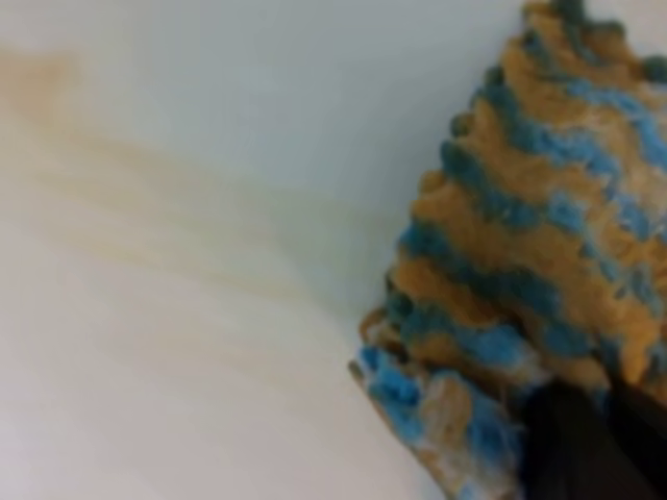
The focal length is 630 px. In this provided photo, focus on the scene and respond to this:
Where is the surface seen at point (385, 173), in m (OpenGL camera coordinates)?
(0.015, 0.022, -0.147)

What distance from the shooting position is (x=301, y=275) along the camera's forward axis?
15.1cm

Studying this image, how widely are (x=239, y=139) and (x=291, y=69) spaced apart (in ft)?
0.065

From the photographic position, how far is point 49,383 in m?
0.155

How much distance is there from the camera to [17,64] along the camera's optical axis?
5.62 inches

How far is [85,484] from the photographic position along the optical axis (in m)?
0.159

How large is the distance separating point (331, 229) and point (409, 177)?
2.2 centimetres

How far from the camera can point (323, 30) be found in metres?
0.143

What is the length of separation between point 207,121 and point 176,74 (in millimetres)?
12

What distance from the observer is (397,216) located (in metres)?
0.148

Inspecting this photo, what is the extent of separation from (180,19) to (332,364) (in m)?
0.087

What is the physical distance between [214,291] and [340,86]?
5.6 cm

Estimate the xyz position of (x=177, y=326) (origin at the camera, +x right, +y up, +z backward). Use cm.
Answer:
(-3.5, -1.4, -15.3)

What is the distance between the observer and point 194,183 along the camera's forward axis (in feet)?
0.485

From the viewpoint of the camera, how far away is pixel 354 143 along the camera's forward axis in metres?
0.146

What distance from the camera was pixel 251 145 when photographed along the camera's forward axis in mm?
147

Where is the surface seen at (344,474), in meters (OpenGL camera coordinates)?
(0.006, -0.052, -0.160)
